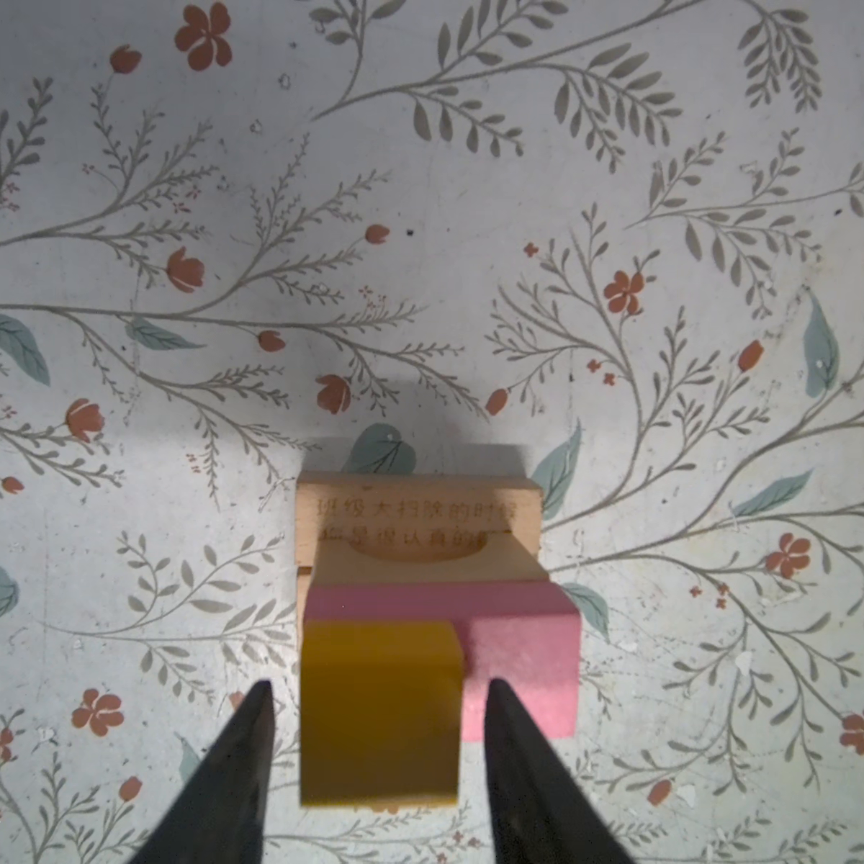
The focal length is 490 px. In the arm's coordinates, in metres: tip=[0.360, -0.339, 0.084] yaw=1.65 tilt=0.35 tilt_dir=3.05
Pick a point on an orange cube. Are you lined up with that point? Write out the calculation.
Orange cube: pixel (378, 718)
Spot straight below the gripper: (374, 713)
Error right in the picture ≈ 0.000 m
Error up in the picture ≈ 0.002 m
Picture right, in the arm's axes = (cos(yaw), sin(yaw)) = (cos(1.65), sin(1.65)) = (-0.079, 0.997)
Picture up, in the arm's axes = (-sin(yaw), cos(yaw)) = (-0.997, -0.079)
Move = error right × picture right + error up × picture up = 0.000 × (-0.079, 0.997) + 0.002 × (-0.997, -0.079) = (-0.002, 0.000) m
New position = tip + move = (0.360, -0.339) + (-0.002, 0.000) = (0.358, -0.339) m
Distance to move = √((-0.002)² + 0.000²) = 0.002 m
Lined up (within 0.02 m)? 0.002 < 0.02, so yes
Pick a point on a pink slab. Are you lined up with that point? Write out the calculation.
Pink slab: pixel (516, 657)
Spot straight below the gripper: (374, 713)
Error right in the picture ≈ 0.031 m
Error up in the picture ≈ 0.004 m
Picture right, in the arm's axes = (cos(yaw), sin(yaw)) = (cos(1.65), sin(1.65)) = (-0.079, 0.997)
Picture up, in the arm's axes = (-sin(yaw), cos(yaw)) = (-0.997, -0.079)
Move = error right × picture right + error up × picture up = 0.031 × (-0.079, 0.997) + 0.004 × (-0.997, -0.079) = (-0.006, 0.031) m
New position = tip + move = (0.360, -0.339) + (-0.006, 0.031) = (0.354, -0.308) m
Distance to move = √((-0.006)² + 0.031²) = 0.032 m
Lined up (within 0.02 m)? 0.032 ≥ 0.02, so no
